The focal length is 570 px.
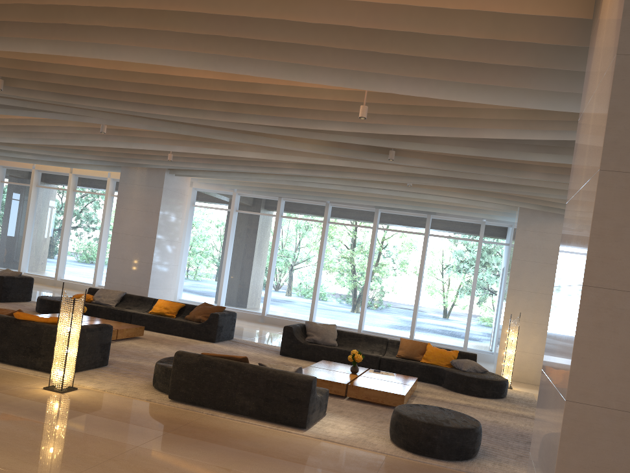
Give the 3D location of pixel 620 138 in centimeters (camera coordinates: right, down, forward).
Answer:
(163, -52, 305)

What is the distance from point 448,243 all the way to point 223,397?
981cm

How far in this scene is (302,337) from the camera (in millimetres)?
10923

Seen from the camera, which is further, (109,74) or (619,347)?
(109,74)

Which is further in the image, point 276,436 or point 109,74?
point 109,74

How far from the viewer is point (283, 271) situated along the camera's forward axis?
52.7 ft

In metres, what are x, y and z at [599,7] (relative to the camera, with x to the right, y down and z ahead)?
(1.99, -1.60, 4.06)

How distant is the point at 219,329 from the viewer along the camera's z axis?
11.1 metres

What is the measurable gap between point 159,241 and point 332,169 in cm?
565

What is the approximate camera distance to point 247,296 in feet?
53.5

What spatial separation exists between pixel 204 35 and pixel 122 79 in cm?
249

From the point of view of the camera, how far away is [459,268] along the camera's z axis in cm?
1473

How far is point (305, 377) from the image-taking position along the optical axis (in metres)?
6.08

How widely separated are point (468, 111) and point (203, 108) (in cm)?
340

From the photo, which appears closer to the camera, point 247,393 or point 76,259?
point 247,393

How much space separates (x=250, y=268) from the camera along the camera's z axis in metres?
16.4

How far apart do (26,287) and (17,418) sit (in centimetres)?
881

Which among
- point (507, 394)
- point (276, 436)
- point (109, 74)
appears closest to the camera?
point (276, 436)

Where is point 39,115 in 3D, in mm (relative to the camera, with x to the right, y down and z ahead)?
(-4448, -1936, 9575)

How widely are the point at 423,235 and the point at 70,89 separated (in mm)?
9553

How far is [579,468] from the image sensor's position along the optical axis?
2.95 meters

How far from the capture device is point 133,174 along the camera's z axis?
47.8 ft

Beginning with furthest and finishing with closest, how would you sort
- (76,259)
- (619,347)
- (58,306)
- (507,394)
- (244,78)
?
(76,259) > (58,306) > (507,394) > (244,78) > (619,347)
